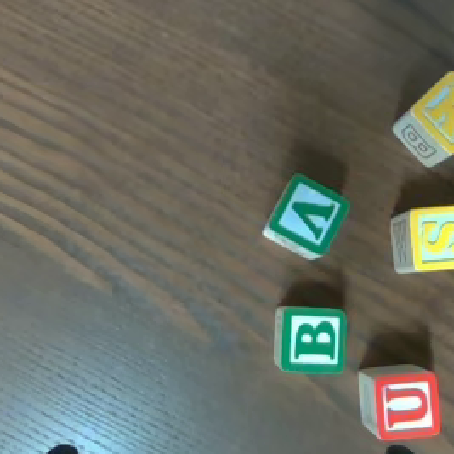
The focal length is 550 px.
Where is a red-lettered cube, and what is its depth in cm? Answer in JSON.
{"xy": [400, 395], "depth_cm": 26.1}
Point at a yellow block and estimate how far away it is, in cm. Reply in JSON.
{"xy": [453, 113], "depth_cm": 26.4}
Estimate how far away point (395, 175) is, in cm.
29.3
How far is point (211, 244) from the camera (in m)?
0.291
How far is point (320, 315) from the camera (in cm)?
26.1
